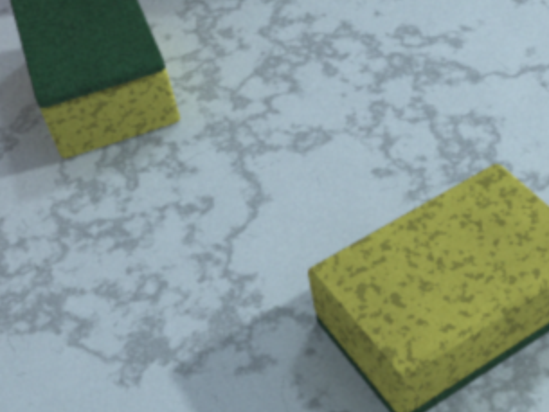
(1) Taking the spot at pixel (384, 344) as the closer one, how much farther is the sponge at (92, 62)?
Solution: 5.0 inches
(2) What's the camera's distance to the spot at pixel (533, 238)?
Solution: 14.0 inches
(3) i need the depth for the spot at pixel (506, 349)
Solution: 14.0 inches
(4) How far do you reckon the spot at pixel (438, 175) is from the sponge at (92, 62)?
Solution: 6.9 inches
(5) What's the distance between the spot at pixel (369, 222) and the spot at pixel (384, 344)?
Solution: 3.8 inches
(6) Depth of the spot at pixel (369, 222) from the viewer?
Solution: 16.5 inches
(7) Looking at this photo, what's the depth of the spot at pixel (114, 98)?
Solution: 18.1 inches
